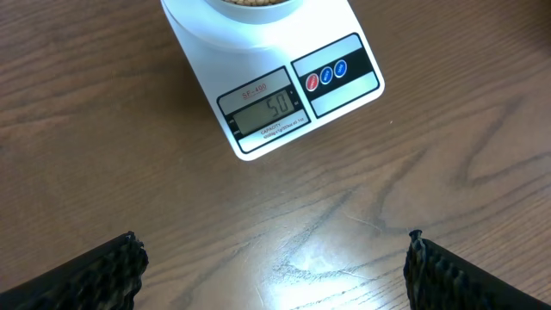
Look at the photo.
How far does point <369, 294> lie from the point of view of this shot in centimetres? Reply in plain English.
Relative to the camera, point <369, 294> sits at a depth of 26.1 cm.
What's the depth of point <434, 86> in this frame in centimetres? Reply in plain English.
The depth of point <434, 86> is 27.5 cm.
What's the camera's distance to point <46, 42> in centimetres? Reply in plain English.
From the lens, point <46, 42> is about 25.8 cm away.
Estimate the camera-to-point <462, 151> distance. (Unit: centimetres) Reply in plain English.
The z-distance from the camera to point <462, 151> is 27.3 cm.
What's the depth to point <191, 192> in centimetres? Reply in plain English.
Measured from the camera, point <191, 192> is 25.8 cm away.
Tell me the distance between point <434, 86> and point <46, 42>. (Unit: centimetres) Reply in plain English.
A straight line from point <434, 86> to point <46, 42> would be 37.3 cm long.
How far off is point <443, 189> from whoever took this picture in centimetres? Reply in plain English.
The camera is separated from point <443, 189> by 27.0 cm.
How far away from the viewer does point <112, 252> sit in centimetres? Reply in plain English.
Looking through the camera, point <112, 252> is about 8.2 cm away.
